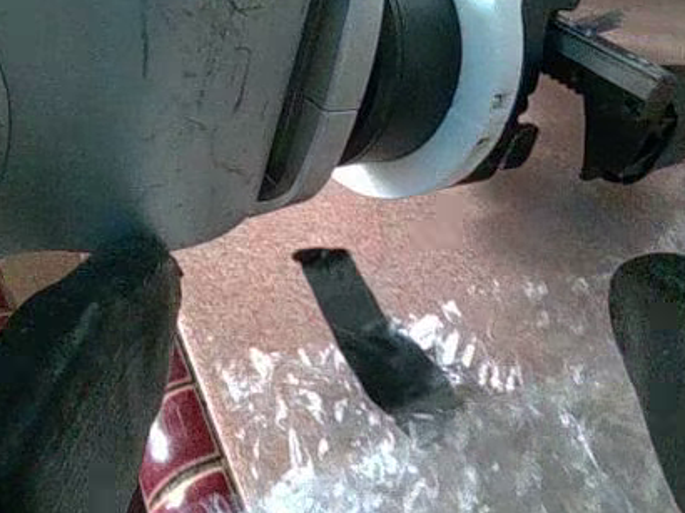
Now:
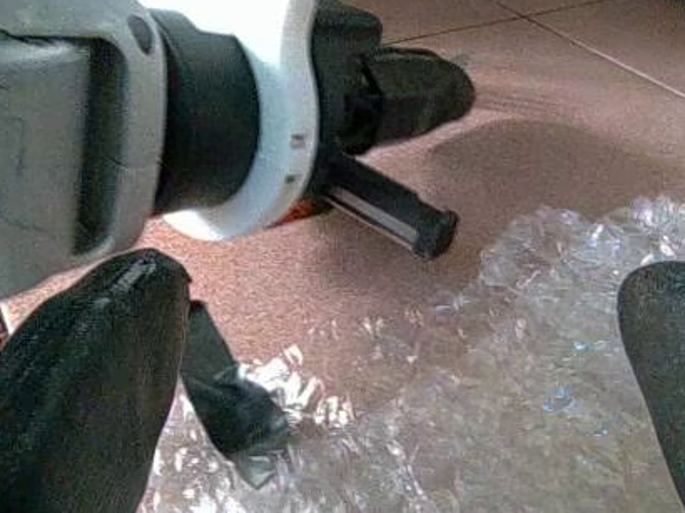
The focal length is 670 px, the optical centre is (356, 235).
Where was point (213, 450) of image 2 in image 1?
[370, 403]
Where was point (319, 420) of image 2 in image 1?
[482, 383]
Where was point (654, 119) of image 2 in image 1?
out of view
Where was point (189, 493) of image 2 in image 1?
[357, 445]
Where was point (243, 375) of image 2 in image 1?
[394, 329]
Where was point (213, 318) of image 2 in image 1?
[358, 268]
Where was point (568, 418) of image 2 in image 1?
out of view
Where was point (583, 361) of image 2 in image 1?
out of view
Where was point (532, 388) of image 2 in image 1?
out of view
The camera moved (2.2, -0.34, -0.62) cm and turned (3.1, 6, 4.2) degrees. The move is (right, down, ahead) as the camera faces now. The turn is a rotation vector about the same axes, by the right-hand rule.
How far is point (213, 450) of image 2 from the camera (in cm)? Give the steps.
In image 1: (370, 403)
Lens distortion: small
With the camera's turn undone = (370, 403) rotated by (-3.1, -6, -4.2) degrees = (313, 444)
Disparity in x = 313 − 213 = 100 px
Pixels from centre = 313 − 356 = -43 px
Depth = (focal length × move right − pixels from centre × move ahead) / disparity = (670 × 2.2 − (-43) × (-0.62)) / 100 = (1474 − 26.66) / 100 = 1447.34 / 100 = 14.5 cm
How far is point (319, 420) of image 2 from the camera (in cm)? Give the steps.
In image 1: (482, 383)
Lens distortion: small
With the camera's turn undone = (482, 383) rotated by (-3.1, -6, -4.2) degrees = (423, 412)
Disparity in x = 423 − 319 = 104 px
Pixels from centre = 423 − 356 = 67 px
Depth = (focal length × move right − pixels from centre × move ahead) / disparity = (670 × 2.2 − 67 × (-0.62)) / 104 = (1474 − (-41.54)) / 104 = 1515.54 / 104 = 14.6 cm
